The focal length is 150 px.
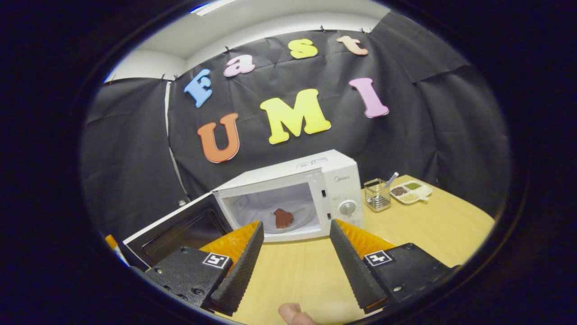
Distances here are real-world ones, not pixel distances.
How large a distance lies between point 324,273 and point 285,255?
14.3cm

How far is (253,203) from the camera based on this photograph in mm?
632

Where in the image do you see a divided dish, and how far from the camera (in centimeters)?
(410, 190), 45.4 centimeters

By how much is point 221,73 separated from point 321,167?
101.2 cm

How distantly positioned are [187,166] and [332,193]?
0.95 meters

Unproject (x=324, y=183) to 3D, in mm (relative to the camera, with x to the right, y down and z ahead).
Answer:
(81, 47, 334)

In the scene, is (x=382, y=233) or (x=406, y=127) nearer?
(x=382, y=233)

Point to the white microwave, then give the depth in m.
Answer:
[336,180], 0.326 m

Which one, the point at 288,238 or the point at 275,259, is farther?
the point at 288,238

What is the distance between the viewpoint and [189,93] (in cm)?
77.0

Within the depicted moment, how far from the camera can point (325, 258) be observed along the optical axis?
11.98 inches

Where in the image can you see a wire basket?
(376,195)

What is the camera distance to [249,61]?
2.391 feet

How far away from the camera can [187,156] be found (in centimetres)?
82.4

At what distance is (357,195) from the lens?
0.33 meters

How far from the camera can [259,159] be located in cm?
80.2

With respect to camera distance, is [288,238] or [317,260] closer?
[317,260]

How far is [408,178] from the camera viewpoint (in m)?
0.60

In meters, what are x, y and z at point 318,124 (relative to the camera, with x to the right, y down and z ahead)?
(0.153, -0.253, 0.755)

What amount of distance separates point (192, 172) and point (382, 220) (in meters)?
1.09
